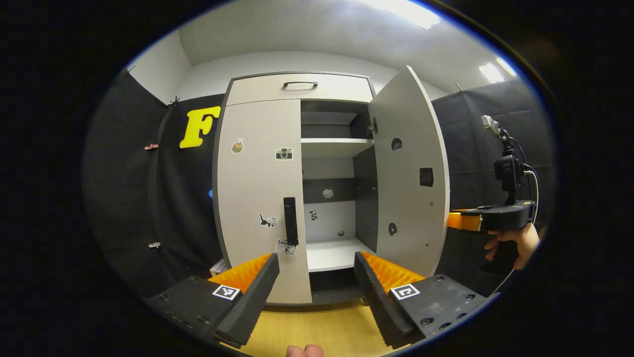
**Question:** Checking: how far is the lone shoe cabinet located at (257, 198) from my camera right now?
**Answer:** 0.399m

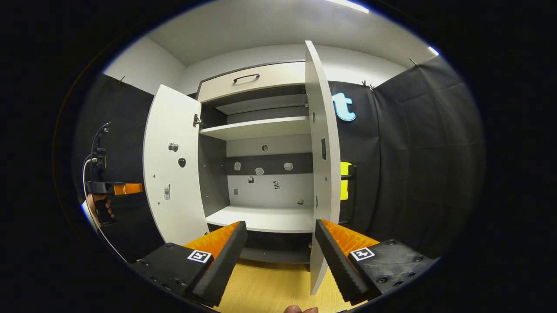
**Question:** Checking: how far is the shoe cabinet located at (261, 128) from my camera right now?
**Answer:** 0.596m

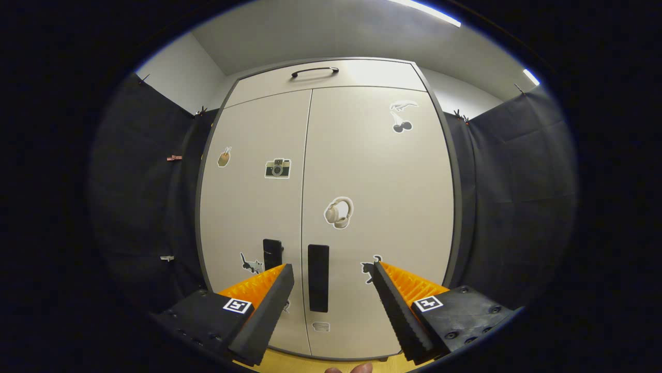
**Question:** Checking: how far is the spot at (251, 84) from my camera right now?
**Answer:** 0.368m

